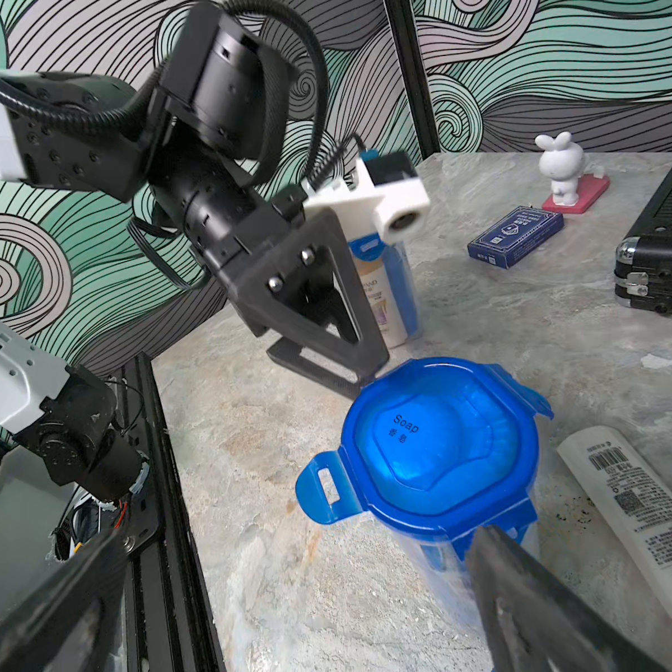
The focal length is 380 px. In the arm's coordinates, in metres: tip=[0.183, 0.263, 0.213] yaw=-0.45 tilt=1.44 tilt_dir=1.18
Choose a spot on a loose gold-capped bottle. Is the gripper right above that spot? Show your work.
Loose gold-capped bottle: pixel (651, 534)
Where the gripper would land: below the image
Offset right in the image ≈ 0.142 m
Offset up in the image ≈ 0.066 m
Image right, in the arm's axes = (cos(yaw), sin(yaw)) = (cos(-0.45), sin(-0.45)) = (0.900, -0.435)
Image up, in the arm's axes = (-sin(yaw), cos(yaw)) = (0.435, 0.900)
Move = offset right × image right + offset up × image up = 0.142 × (0.900, -0.435) + 0.066 × (0.435, 0.900) = (0.157, -0.002) m
Target = tip + move = (0.183, 0.263) + (0.157, -0.002) = (0.340, 0.261) m
Length of the move = √(0.157² + (-0.002)²) = 0.157 m
Lined up (within 0.02 m)? 0.157 ≥ 0.02, so no
